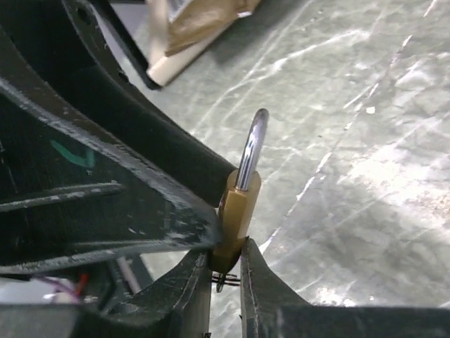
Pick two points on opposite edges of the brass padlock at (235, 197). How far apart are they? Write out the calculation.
True size ≈ 1.2 cm
Edge pixels: (223, 194), (254, 203)
Size in the image = sqrt((254 - 223)^2 + (203 - 194)^2) = 32 px
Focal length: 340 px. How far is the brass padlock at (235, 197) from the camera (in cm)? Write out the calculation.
Distance from the camera = focal length * true size / size in the image = 340 * 1.2 / 32 = 12.8 cm
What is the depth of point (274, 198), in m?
0.294
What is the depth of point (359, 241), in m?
0.234
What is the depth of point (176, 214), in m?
0.113
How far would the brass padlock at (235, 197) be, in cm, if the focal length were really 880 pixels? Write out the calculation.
Distance from the camera = focal length * true size / size in the image = 880 * 1.2 / 32 = 33.0 cm
